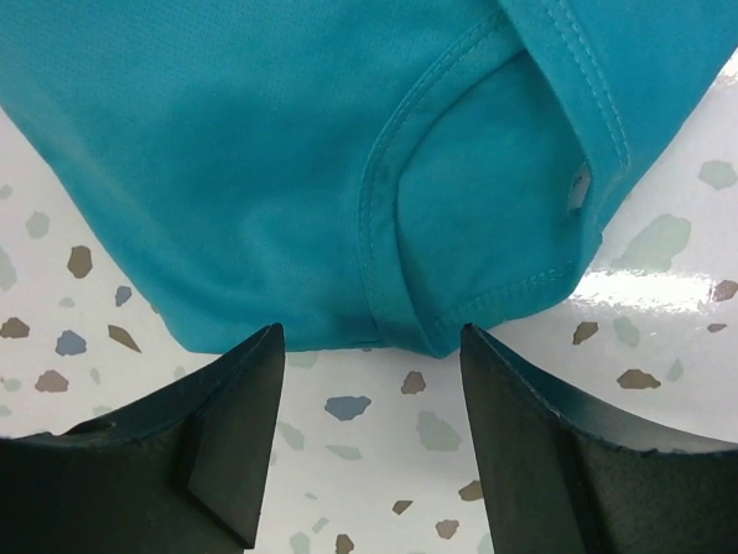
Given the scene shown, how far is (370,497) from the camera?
0.673ft

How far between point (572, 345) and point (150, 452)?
14.5cm

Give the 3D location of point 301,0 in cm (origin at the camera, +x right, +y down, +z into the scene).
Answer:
(-1.8, -7.3, 12.9)

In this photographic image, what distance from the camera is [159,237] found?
17.0cm

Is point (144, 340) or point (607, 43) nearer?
point (607, 43)

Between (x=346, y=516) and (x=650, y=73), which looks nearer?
(x=650, y=73)

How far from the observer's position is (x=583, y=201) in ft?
0.454

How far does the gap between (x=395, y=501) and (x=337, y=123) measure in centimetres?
15.2

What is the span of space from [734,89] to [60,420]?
0.306m

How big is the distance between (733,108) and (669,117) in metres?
0.028

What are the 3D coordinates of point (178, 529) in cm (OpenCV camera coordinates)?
(-2.8, 3.7, 7.1)

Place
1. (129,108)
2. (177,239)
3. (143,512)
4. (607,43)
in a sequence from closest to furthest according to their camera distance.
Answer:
1. (143,512)
2. (607,43)
3. (129,108)
4. (177,239)

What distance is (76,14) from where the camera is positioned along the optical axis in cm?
13.5

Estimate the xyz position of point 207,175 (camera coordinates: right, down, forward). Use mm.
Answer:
(-51, -32, 156)

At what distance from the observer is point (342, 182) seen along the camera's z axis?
15.6 cm

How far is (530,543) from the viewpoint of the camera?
0.275 feet

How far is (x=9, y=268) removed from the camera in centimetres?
22.4

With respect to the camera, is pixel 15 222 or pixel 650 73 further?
pixel 15 222

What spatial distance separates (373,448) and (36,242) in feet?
0.568

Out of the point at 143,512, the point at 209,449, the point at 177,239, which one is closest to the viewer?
the point at 143,512

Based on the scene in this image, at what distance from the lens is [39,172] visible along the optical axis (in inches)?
8.14

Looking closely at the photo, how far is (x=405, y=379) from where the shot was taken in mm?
188

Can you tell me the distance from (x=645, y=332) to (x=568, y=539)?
0.114 metres
